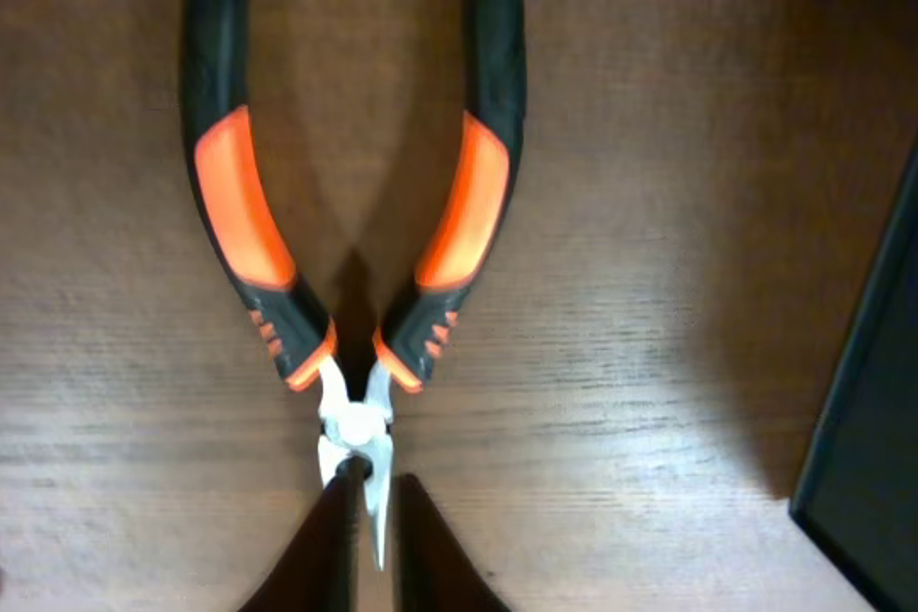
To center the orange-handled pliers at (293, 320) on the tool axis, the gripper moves 1.8 centimetres left and 1.6 centimetres up.
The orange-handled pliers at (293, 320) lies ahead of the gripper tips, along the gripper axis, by 3.7 centimetres.
